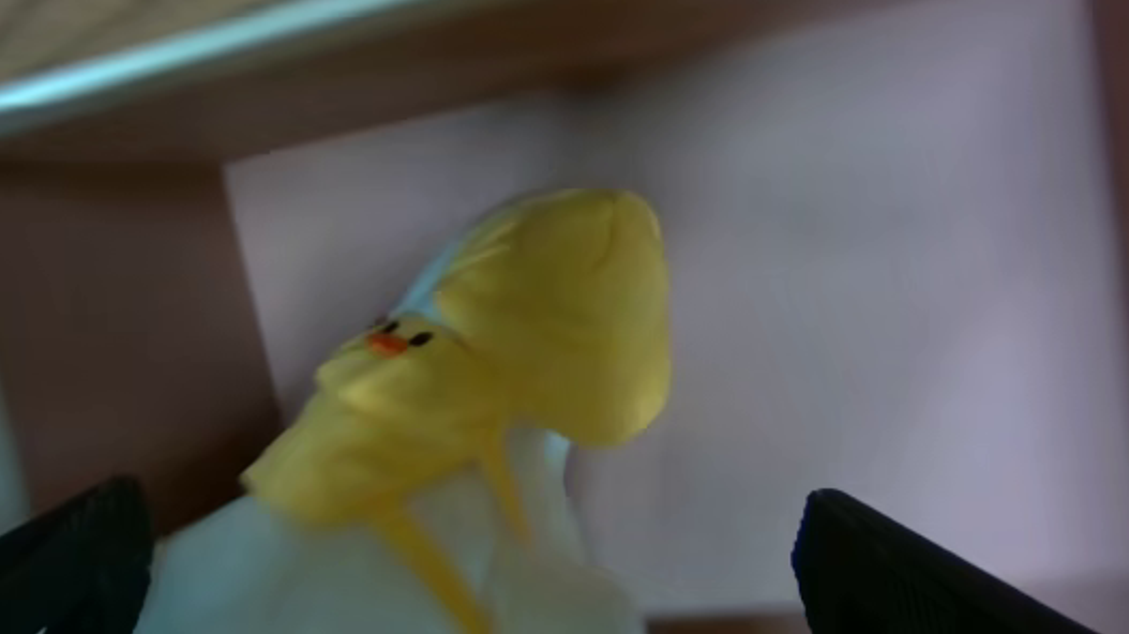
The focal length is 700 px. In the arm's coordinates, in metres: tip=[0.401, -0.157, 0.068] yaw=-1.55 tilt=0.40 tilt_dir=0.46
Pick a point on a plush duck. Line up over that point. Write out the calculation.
Plush duck: pixel (397, 545)
Going straight down, the gripper lands at: (486, 478)
Offset right in the picture ≈ -0.011 m
Offset up in the picture ≈ -0.007 m
Picture right, in the arm's axes = (cos(yaw), sin(yaw)) = (cos(-1.55), sin(-1.55)) = (0.021, -1.000)
Picture up, in the arm's axes = (-sin(yaw), cos(yaw)) = (1.000, 0.021)
Move = offset right × picture right + offset up × picture up = -0.011 × (0.021, -1.000) + (-0.007) × (1.000, 0.021) = (-0.007, 0.011) m
Target = tip + move = (0.401, -0.157) + (-0.007, 0.011) = (0.394, -0.146) m
Length of the move = √((-0.007)² + 0.011²) = 0.013 m
Already lined up (within 0.02 m)? 0.013 < 0.02, so yes
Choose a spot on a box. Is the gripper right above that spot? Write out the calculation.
Box: pixel (830, 58)
Going straight down, the gripper lands at: (486, 478)
Offset right in the picture ≈ 0.063 m
Offset up in the picture ≈ 0.073 m
Picture right, in the arm's axes = (cos(yaw), sin(yaw)) = (cos(-1.55), sin(-1.55)) = (0.021, -1.000)
Picture up, in the arm's axes = (-sin(yaw), cos(yaw)) = (1.000, 0.021)
Move = offset right × picture right + offset up × picture up = 0.063 × (0.021, -1.000) + 0.073 × (1.000, 0.021) = (0.074, -0.061) m
Target = tip + move = (0.401, -0.157) + (0.074, -0.061) = (0.475, -0.218) m
Length of the move = √(0.074² + (-0.061)²) = 0.096 m
Lined up (within 0.02 m)? 0.096 ≥ 0.02, so no
